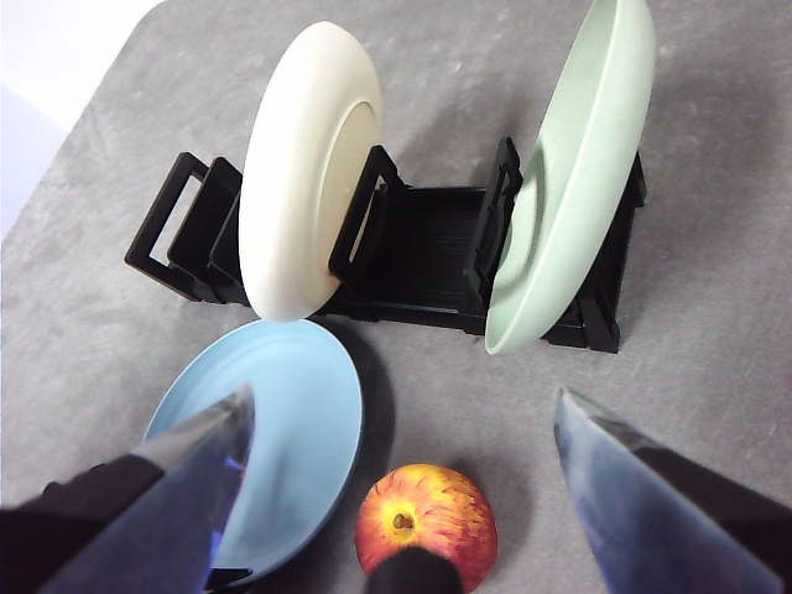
| the cream-white plate at x=309, y=168 lateral side vs the fingertips | left |
| TCP delta to the apple at x=427, y=520 | 1.1 cm right, 13.3 cm down and 10.4 cm forward |
| wrist-cam vertical offset from the tool axis to the cream-white plate at x=309, y=168 | 2.7 cm up |
| the rack at x=427, y=253 depth value | 43.4 cm |
| left-right and up-down from the tool axis to the pale green plate at x=582, y=160 | 6.5 cm right and 4.5 cm up |
| tool tip to the cream-white plate at x=309, y=168 along axis | 19.4 cm |
| the blue plate at x=279, y=420 camera range | 42.7 cm |
| TCP line-up move for the blue plate at x=279, y=420 | 9.6 cm left and 17.1 cm down |
